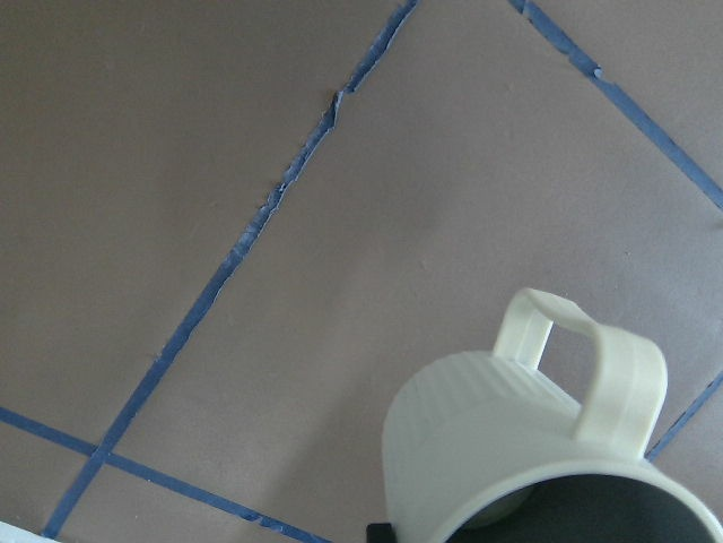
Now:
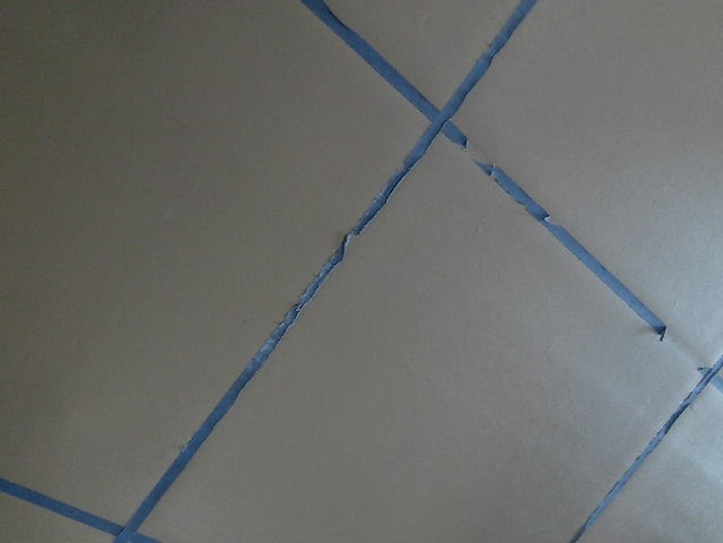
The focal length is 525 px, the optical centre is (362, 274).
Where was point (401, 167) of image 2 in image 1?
[404, 0]
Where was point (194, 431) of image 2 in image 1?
[168, 337]
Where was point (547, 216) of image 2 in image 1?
[597, 70]
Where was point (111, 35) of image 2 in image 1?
out of view
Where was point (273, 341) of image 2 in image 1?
[254, 229]
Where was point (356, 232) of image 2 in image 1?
[349, 89]
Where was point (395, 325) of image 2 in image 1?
[405, 212]
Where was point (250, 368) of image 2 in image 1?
[228, 262]
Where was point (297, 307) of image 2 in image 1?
[281, 186]
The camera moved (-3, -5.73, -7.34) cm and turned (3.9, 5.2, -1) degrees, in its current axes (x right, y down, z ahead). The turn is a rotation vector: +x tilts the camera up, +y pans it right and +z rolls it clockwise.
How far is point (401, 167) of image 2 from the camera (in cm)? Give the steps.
Match in image 1: (404, 0)
Lens distortion: small
With the camera's turn undone = (404, 0) rotated by (-3.9, -5.2, 1) degrees = (360, 45)
Disparity in y = 45 - 167 = -122 px
Pixels from centre = 45 - 274 = -229 px
Depth = (focal length * move down - pixels from centre * move ahead) / disparity = (525 * (-5.73) - (-229) * (-7.34)) / (-122) = (-3008.25 - 1680.86) / (-122) = -4689.11 / (-122) = 38.4 cm
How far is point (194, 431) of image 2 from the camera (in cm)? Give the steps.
Match in image 1: (168, 337)
Lens distortion: small
With the camera's turn undone = (168, 337) rotated by (-3.9, -5.2, 1) degrees = (108, 373)
Disparity in x = 108 - 194 = -86 px
Pixels from centre = 108 - 362 = -254 px
Depth = (focal length * move right - pixels from centre * move ahead) / disparity = (525 * (-3) - (-254) * (-7.34)) / (-86) = (-1575 - 1864.36) / (-86) = -3439.36 / (-86) = 40.0 cm
